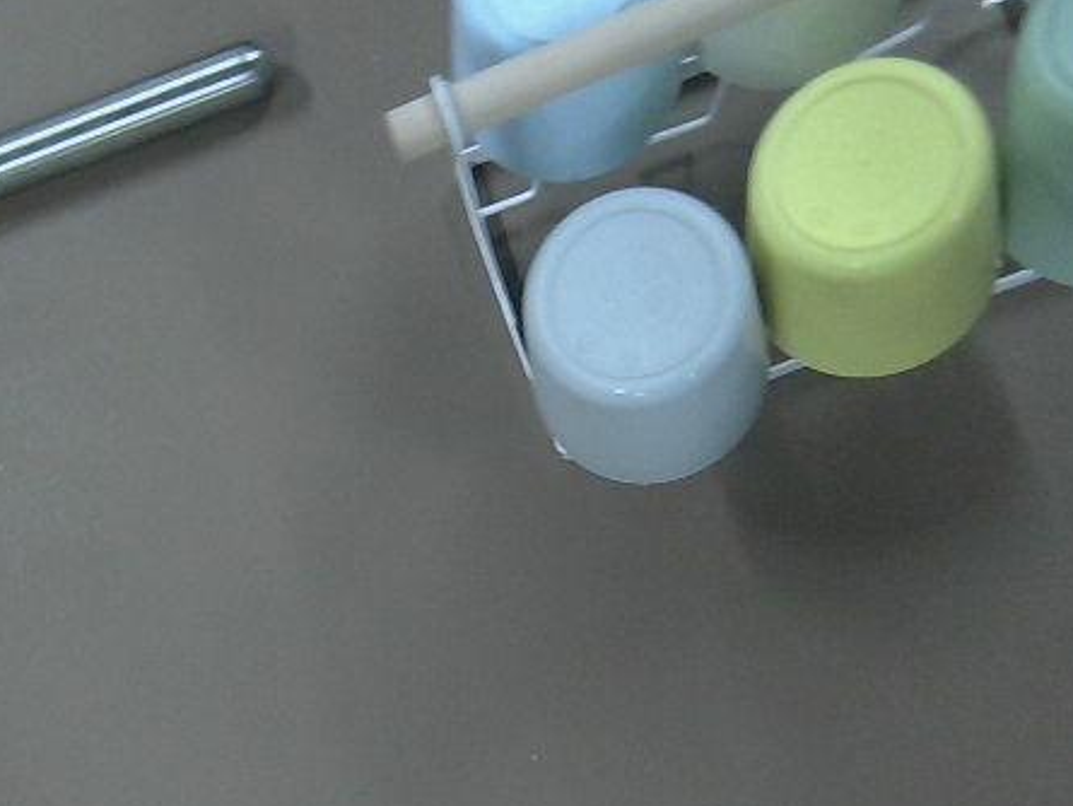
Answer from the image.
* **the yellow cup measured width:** 63 mm
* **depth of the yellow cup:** 283 mm
